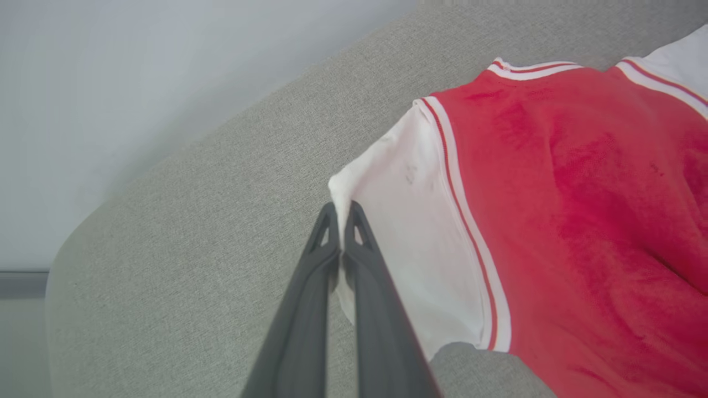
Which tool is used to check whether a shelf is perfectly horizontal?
A spirit level
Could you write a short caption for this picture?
A gripper pinches the white sleeve of a shirt lying on a grey surface.
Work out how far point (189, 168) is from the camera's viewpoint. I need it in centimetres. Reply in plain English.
Approximately 28.8 cm.
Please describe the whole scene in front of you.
A red and white garment with striped trim is spread on a grey, textured surface with a rounded corner. My two dark gripper fingers are at the edge of one of its white sleeves. A plain, pale grey area lies beyond the surface.
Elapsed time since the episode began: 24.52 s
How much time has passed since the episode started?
24.52 seconds have passed since the episode started.
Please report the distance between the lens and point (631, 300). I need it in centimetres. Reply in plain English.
I'd say 14.8 cm.
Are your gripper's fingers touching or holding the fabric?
Yes, the fingertips are at the edge of the white sleeve.
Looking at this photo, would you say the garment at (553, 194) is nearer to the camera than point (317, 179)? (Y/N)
Y
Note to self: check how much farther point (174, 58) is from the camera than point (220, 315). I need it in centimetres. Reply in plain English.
The gap is 14.0 cm.
